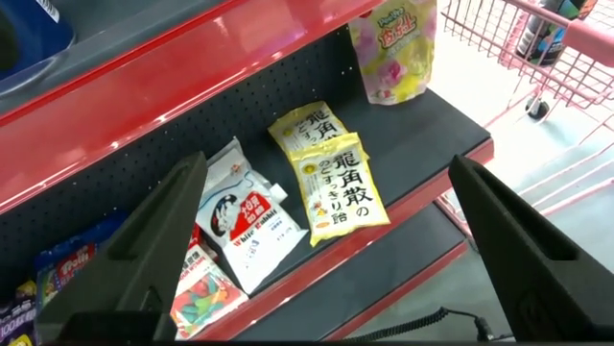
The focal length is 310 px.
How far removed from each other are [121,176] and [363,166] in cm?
43.5

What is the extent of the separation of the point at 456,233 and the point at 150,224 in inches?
36.34

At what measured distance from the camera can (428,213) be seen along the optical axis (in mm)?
922

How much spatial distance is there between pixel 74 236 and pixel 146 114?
548mm

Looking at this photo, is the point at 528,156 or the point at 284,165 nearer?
the point at 284,165

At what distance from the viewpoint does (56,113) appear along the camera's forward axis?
0.17 meters

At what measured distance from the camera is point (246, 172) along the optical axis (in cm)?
57.0

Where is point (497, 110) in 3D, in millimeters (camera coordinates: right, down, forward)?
(663, -240, 1098)

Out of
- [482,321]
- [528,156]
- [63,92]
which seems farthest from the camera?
[528,156]

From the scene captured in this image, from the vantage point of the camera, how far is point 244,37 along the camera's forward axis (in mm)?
184

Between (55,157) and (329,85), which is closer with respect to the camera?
(55,157)

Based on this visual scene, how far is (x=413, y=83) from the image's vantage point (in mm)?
620

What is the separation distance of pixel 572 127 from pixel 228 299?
1.25m

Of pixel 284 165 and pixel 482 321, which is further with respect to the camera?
pixel 482 321

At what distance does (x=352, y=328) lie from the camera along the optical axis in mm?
849

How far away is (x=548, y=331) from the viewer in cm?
7.6

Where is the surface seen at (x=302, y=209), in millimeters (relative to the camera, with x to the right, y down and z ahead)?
(-7, 52, 556)

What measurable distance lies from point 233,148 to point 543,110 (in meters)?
1.07

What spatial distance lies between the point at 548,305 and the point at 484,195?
0.120 feet

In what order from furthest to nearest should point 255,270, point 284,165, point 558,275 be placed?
point 284,165 > point 255,270 > point 558,275

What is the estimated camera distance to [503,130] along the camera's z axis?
1.11 metres

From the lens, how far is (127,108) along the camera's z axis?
0.17m

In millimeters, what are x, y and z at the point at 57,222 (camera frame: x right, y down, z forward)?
(-447, 77, 568)
